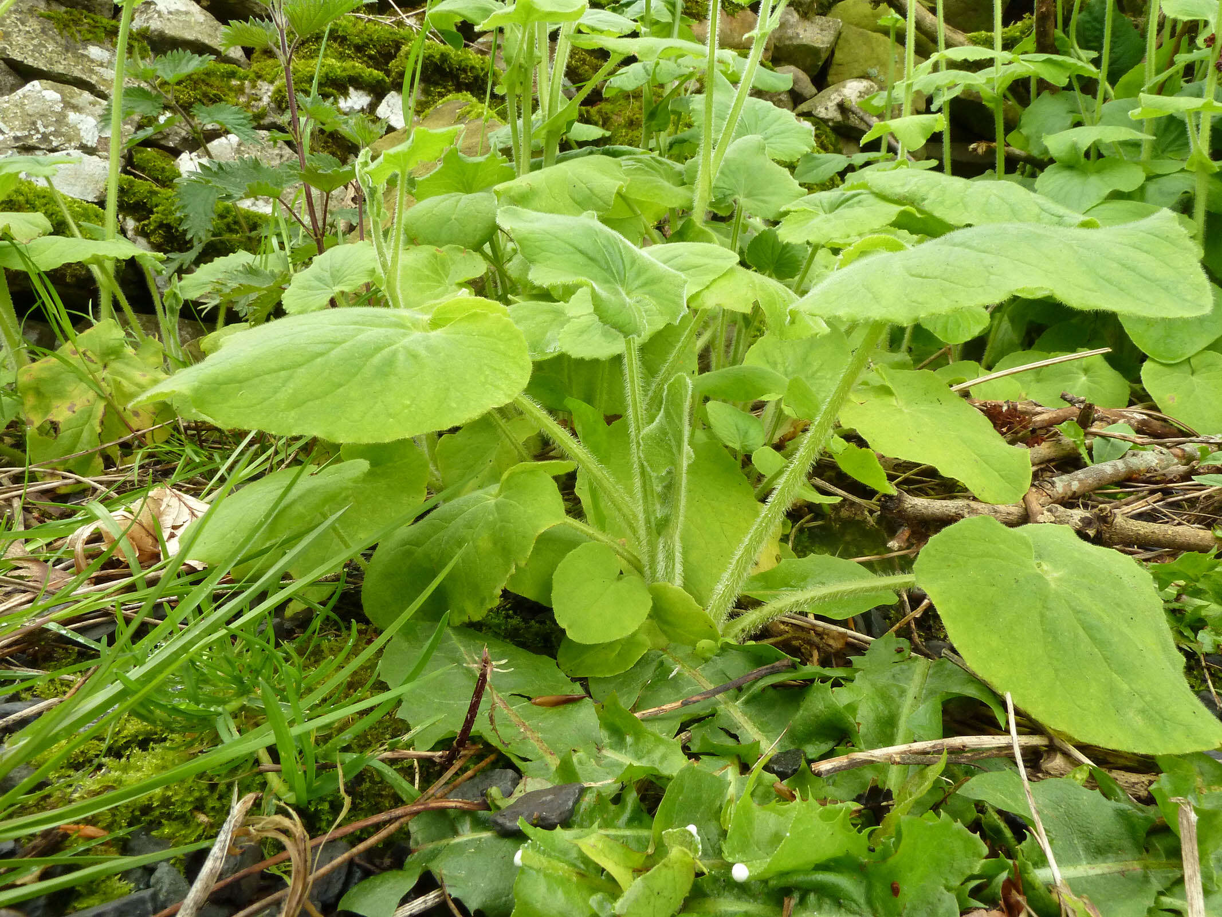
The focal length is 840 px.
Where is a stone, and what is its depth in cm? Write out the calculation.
Location: (539, 810)
Endpoints: (492, 826), (584, 790)
Size in pixels = √((584 - 492)² + (826 - 790)²) = 99 px
True size ≈ 2.7 cm
Distance = focal length · true size / size in pixels = 840 · 2.7 / 99 = 22.9 cm
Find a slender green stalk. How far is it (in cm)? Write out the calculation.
Location: (789, 481)
Endpoints: (714, 620), (883, 322)
Size in pixels = √((883 - 714)² + (620 - 322)²) = 343 px
True size ≈ 12.9 cm
Distance = focal length · true size / size in pixels = 840 · 12.9 / 343 = 31.6 cm
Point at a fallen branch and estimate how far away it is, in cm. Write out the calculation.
Location: (930, 751)
Endpoints: (810, 765), (1050, 739)
Size in pixels = √((1050 - 810)² + (765 - 739)²) = 241 px
True size ≈ 7.4 cm
Distance = focal length · true size / size in pixels = 840 · 7.4 / 241 = 25.8 cm
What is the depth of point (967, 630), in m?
0.263
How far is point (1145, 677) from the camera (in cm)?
25.2
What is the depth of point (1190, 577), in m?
0.332
